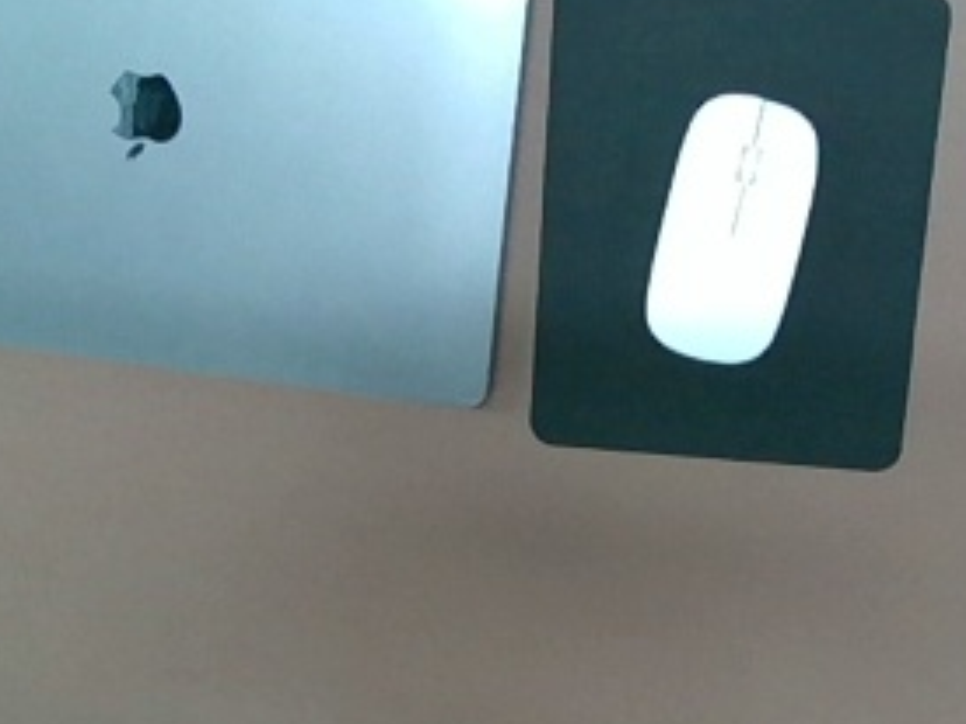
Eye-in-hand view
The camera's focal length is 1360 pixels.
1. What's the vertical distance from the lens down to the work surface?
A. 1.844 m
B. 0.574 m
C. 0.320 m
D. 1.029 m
B.
